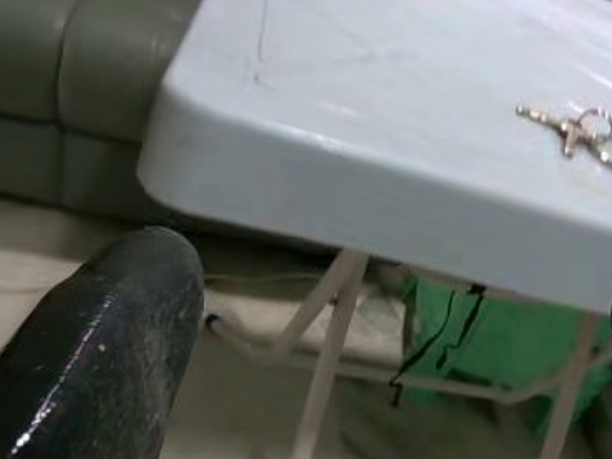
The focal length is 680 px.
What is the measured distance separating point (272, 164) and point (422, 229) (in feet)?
0.209

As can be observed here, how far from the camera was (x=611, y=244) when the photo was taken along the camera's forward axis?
0.271 m

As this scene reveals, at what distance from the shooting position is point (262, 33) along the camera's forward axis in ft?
1.125

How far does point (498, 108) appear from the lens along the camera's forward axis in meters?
0.361

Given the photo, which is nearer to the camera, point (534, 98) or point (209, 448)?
point (534, 98)

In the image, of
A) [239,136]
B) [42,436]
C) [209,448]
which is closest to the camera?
[42,436]

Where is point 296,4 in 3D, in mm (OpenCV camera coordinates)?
(-6, -139, 414)

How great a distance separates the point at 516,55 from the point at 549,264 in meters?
0.256

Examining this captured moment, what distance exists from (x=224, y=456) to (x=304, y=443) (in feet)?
0.736

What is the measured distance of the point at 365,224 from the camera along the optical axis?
0.872 feet

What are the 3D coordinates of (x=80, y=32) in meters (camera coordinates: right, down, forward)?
(-0.337, -0.298, 1.039)

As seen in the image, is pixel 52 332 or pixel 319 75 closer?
pixel 52 332

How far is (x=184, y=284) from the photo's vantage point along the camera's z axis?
0.094m

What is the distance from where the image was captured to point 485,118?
339 millimetres

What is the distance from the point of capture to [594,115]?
0.403 m

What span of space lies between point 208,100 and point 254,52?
73mm

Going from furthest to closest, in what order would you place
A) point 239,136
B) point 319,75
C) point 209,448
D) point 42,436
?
point 209,448
point 319,75
point 239,136
point 42,436

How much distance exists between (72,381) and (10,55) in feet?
3.547

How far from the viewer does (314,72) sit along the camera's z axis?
0.319 metres

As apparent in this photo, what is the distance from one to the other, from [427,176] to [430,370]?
92.7 cm

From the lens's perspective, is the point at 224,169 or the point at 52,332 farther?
the point at 224,169

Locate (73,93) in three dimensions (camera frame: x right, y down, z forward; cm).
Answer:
(-35.4, -21.0, 106.4)

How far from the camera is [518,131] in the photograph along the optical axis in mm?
337
